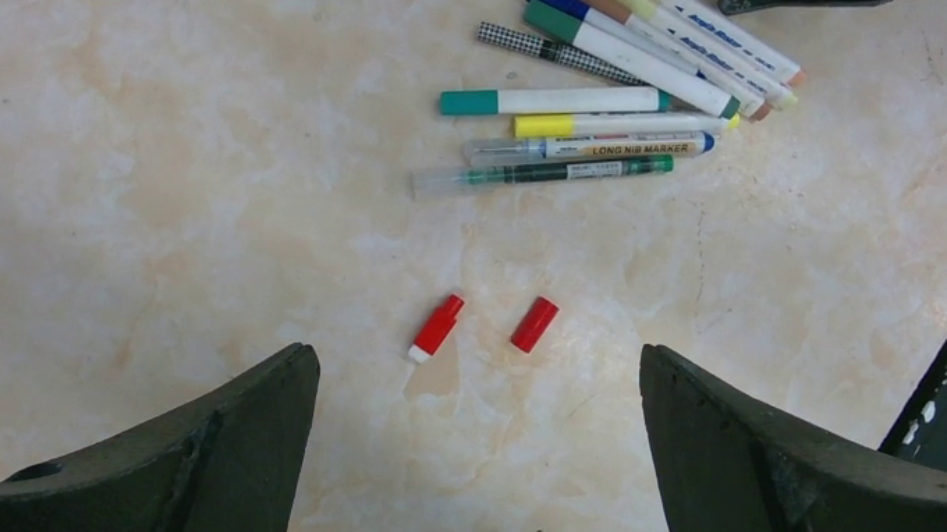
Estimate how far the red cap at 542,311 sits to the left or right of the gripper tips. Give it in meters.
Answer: right by 0.036 meters
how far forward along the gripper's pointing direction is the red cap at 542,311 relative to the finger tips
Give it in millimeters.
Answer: 118 millimeters
